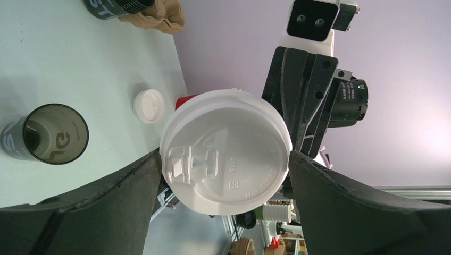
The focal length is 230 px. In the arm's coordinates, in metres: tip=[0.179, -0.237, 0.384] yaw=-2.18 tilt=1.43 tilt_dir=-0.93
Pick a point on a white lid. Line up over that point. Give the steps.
White lid: at (226, 143)
Going straight down, the gripper lands at: (224, 155)
Gap right in the picture ≈ -0.011 m
Gap up in the picture ≈ 0.005 m
Picture right, in the arm's axes = (cos(yaw), sin(yaw)) = (cos(-2.18), sin(-2.18)) = (-0.572, -0.820)
Picture up, in the arm's axes = (-sin(yaw), cos(yaw)) = (0.820, -0.572)
Move = gap right · picture right + gap up · picture up = -0.011 · (-0.572, -0.820) + 0.005 · (0.820, -0.572) = (0.010, 0.006) m
Target = tip + move = (0.179, -0.237) + (0.010, 0.006) = (0.189, -0.231) m
Length of the move = √(0.010² + 0.006²) = 0.012 m
Lined up before the move (within 0.02 m)? 0.012 < 0.02, so yes
